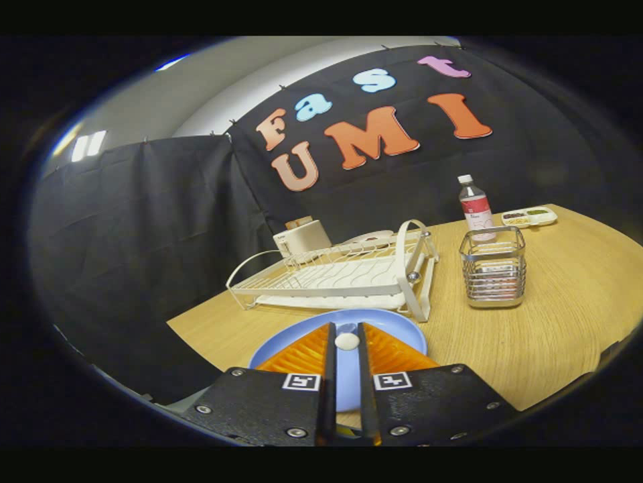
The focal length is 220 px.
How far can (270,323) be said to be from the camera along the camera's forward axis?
1.328 feet

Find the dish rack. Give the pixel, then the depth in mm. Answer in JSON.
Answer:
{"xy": [333, 276], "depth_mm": 539}

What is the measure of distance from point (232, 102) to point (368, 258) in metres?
1.456

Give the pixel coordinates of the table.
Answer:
[573, 302]

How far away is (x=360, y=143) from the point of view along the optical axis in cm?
78.2

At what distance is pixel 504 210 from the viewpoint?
556 mm

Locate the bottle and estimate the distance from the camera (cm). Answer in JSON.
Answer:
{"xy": [475, 206], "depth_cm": 36.5}

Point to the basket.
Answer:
[493,267]

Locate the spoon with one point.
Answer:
(347, 341)

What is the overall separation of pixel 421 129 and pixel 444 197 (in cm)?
30.2

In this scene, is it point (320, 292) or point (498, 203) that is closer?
point (320, 292)

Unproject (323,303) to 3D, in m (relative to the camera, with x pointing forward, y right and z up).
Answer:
(0.375, 0.003, -0.126)

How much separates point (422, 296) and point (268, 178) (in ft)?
3.393

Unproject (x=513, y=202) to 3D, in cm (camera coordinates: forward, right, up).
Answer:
(52.5, 65.0, 16.7)

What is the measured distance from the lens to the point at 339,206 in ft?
3.054

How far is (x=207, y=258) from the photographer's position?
1.002 meters

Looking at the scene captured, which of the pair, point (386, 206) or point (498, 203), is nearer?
point (498, 203)

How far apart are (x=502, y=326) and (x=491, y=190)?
0.625 meters

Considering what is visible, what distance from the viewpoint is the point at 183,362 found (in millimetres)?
764

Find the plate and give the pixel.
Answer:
[306, 329]

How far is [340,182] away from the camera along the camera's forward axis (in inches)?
35.00

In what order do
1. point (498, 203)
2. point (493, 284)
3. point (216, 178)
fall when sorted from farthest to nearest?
point (216, 178) → point (498, 203) → point (493, 284)

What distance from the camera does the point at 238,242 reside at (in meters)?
1.130
